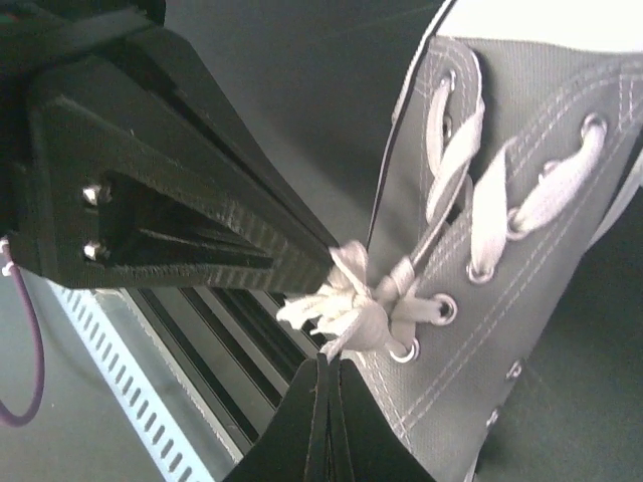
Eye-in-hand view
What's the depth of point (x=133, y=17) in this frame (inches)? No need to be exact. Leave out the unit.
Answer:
4
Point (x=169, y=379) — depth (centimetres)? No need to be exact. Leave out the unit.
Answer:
26
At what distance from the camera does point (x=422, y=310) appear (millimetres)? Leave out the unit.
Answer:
115
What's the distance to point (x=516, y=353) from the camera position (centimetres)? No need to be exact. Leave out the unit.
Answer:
12
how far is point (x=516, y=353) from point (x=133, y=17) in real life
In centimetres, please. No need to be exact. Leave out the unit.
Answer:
15
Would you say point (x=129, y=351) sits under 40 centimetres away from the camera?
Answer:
Yes.
